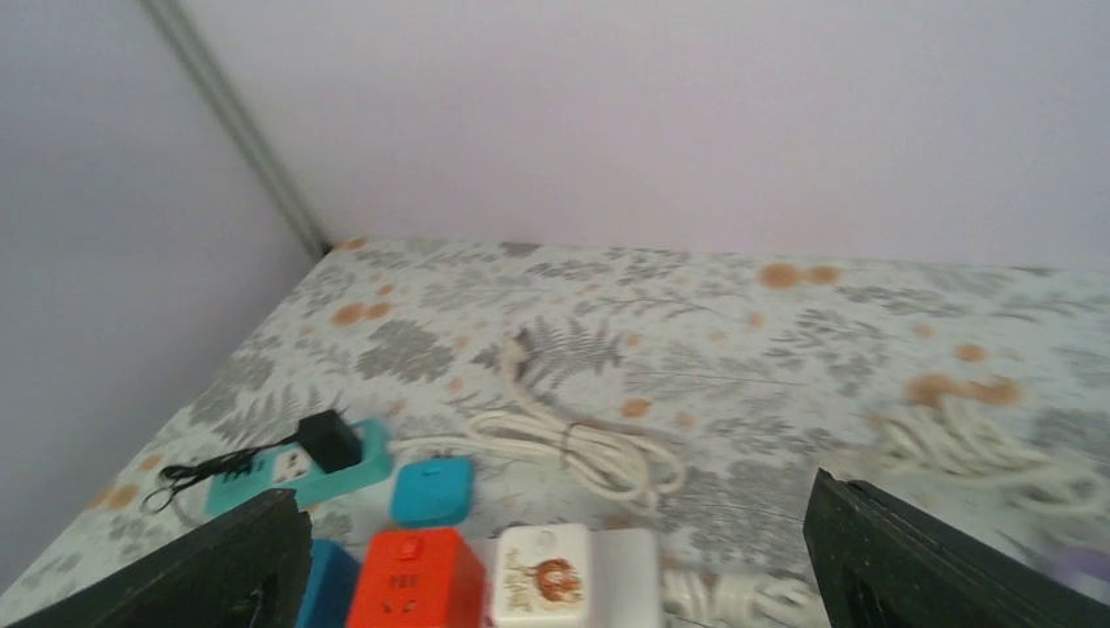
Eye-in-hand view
**Question:** If one arm comes in from the left edge of the photo and another from the right, which arm is farther from the teal power strip, right or left?
A) right
B) left
**Answer:** A

**Question:** Sorting detections by x ascending, would the black plug adapter come after or before an object sitting exactly at the image centre?
A) after
B) before
**Answer:** B

